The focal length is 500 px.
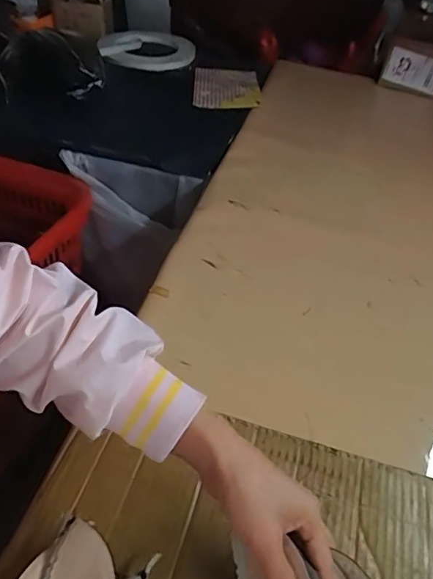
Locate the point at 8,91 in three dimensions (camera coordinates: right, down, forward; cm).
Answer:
(-43.1, -41.0, 103.4)

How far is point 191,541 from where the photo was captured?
1.412 ft

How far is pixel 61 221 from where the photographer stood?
1.001 m

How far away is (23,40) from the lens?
1081mm

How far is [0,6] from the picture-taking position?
125.1cm

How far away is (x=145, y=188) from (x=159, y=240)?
10.3cm

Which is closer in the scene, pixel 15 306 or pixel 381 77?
pixel 15 306

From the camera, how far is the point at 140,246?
99.3cm

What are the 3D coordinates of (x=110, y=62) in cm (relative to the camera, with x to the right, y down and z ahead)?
(-26.8, -57.6, 127.2)

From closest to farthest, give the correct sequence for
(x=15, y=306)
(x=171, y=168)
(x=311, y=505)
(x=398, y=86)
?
1. (x=15, y=306)
2. (x=311, y=505)
3. (x=171, y=168)
4. (x=398, y=86)

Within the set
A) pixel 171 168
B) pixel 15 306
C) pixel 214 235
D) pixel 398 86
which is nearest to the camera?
pixel 15 306

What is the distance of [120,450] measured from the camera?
0.479 m

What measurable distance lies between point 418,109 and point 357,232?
0.641 meters

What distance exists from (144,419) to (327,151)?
2.625 ft

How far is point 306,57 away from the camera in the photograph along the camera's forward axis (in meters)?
1.336

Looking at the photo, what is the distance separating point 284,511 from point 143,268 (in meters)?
0.702

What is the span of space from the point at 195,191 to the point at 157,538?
62.7cm

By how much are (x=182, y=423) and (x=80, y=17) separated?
4.438 feet

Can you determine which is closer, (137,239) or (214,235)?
(214,235)

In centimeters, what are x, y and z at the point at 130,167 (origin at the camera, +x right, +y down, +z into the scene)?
(-16.1, -22.8, 93.6)

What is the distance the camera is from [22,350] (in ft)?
1.158

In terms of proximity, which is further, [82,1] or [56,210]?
[82,1]

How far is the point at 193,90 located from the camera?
116.2 cm
